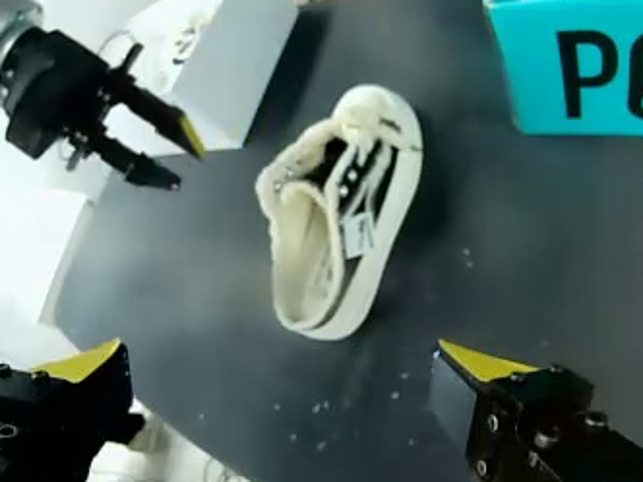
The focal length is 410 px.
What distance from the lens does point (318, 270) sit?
1.245ft

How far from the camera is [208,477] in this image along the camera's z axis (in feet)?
4.154

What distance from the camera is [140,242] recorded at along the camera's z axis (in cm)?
61.1

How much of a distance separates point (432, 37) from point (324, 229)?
0.283m

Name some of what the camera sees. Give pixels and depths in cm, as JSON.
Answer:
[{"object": "shoe", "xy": [343, 202], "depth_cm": 33.2}]

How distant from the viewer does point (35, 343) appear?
55.01 inches

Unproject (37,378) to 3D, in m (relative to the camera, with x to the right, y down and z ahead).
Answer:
(-0.061, 0.032, 0.071)

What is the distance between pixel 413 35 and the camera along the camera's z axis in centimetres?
46.9

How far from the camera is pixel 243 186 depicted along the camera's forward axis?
1.724 ft

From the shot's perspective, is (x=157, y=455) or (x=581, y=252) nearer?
(x=581, y=252)

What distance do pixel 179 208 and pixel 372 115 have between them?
0.350 metres

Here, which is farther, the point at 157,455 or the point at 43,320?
the point at 157,455

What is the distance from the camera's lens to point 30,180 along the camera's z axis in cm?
130.2

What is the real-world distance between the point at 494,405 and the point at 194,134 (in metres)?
0.315

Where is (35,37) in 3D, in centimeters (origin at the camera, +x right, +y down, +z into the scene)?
(-23.1, -16.4, 24.4)

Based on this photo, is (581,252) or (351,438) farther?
(351,438)

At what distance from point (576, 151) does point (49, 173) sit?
1695 millimetres

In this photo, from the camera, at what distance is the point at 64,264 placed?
3.603 ft
